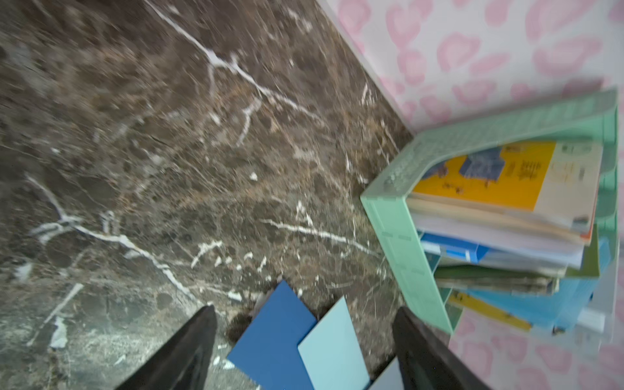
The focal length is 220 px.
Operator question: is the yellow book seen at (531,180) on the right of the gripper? Yes.
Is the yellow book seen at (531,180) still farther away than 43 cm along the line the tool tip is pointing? No.
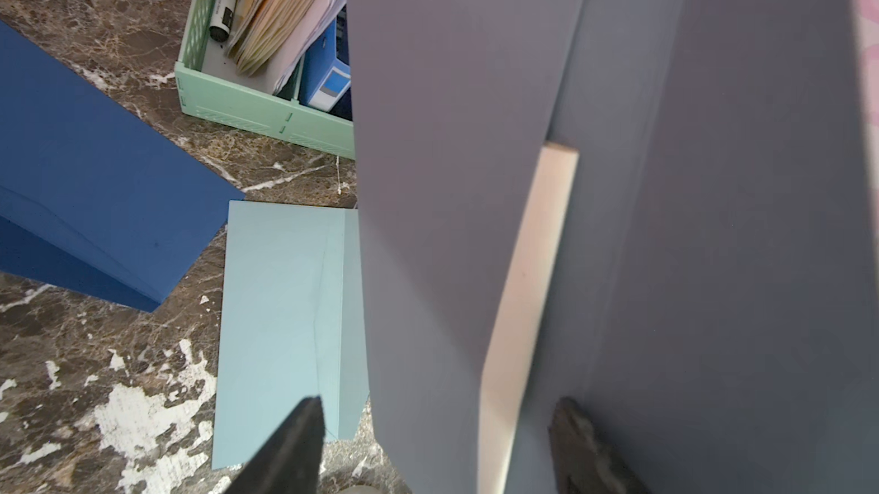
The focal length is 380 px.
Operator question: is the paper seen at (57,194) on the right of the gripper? No.
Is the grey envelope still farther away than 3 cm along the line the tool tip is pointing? No.
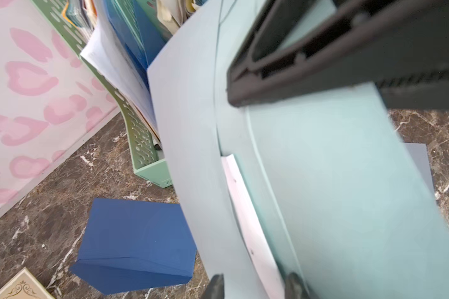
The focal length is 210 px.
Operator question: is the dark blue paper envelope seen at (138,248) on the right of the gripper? No.
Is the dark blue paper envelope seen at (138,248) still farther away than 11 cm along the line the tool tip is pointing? Yes.
